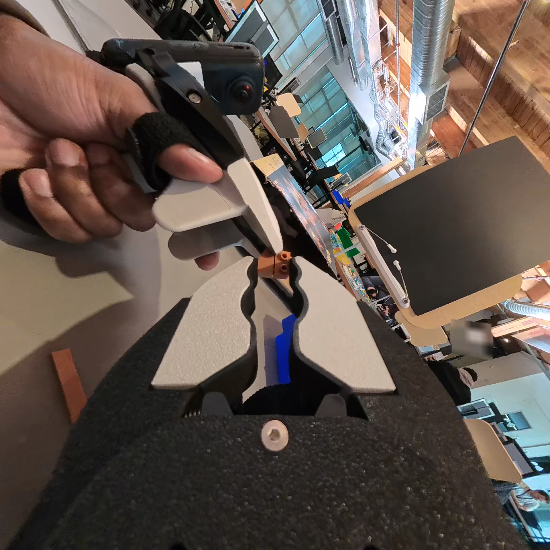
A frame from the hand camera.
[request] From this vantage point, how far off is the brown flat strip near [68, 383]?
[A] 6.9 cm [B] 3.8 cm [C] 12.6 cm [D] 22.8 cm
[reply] C
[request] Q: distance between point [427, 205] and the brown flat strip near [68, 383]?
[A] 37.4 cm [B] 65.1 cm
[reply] B
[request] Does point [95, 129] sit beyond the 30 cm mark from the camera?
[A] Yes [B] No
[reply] B
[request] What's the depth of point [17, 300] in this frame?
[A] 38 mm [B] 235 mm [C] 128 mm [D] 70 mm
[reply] C
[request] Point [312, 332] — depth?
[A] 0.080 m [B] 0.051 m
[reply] A
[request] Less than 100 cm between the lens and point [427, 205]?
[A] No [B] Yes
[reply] B
